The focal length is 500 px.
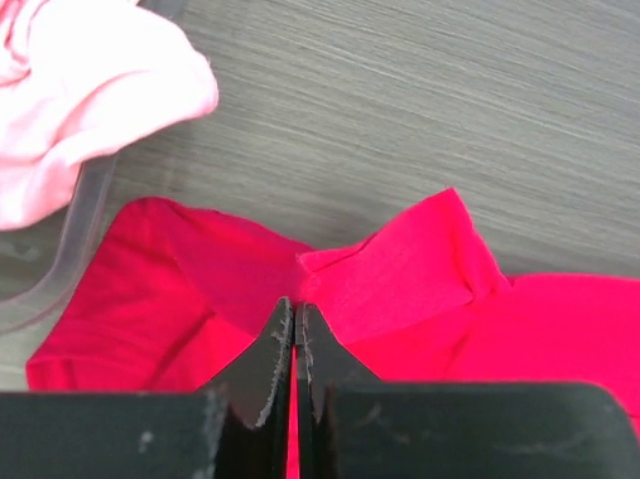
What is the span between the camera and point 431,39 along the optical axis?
15.49 inches

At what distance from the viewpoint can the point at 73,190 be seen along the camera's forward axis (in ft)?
0.73

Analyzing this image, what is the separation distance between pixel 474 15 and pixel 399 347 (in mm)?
277

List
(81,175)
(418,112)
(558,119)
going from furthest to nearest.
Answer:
(558,119)
(418,112)
(81,175)

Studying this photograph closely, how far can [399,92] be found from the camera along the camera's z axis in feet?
1.23

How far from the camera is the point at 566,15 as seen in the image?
0.44 metres

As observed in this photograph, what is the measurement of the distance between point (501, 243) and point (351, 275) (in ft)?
0.49

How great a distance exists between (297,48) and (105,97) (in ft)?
0.58

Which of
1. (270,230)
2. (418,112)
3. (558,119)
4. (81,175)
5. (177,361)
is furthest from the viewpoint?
(558,119)

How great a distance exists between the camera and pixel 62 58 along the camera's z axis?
216 millimetres

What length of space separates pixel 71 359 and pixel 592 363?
14.47 inches

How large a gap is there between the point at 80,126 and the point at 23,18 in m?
0.05

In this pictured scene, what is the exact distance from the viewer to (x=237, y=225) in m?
0.32

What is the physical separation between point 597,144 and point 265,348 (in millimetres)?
411

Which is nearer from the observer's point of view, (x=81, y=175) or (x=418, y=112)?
(x=81, y=175)

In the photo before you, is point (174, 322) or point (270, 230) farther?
point (270, 230)

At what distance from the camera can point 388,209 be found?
1.161ft

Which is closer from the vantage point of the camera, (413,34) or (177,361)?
(177,361)

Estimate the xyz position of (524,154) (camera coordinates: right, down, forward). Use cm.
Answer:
(16.2, -6.7, 39.6)

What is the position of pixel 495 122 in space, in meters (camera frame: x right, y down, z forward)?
(0.138, -0.092, 0.395)

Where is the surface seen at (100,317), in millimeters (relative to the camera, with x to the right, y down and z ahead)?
(-129, 45, 285)

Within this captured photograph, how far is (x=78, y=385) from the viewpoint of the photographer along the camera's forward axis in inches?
10.83

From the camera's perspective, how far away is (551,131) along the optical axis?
1.339 feet
